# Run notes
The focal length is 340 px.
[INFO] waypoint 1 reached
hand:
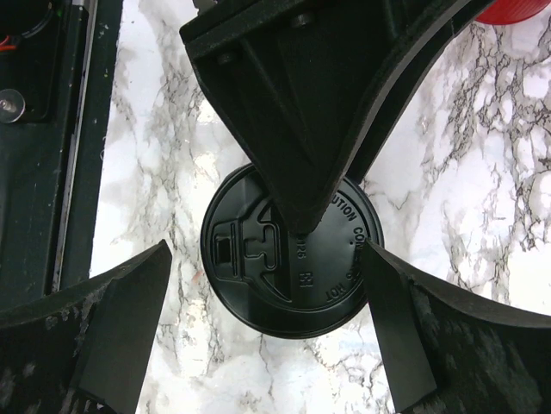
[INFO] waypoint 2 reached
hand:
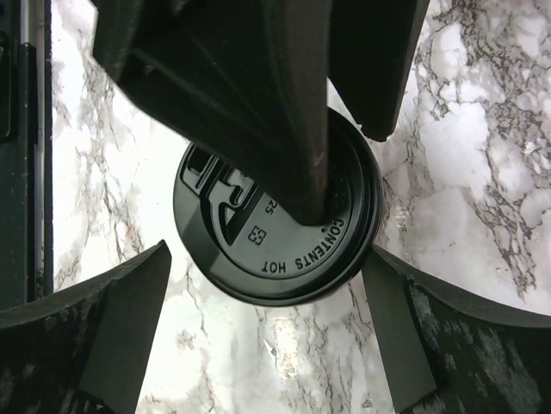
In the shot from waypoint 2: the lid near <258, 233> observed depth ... 13 centimetres
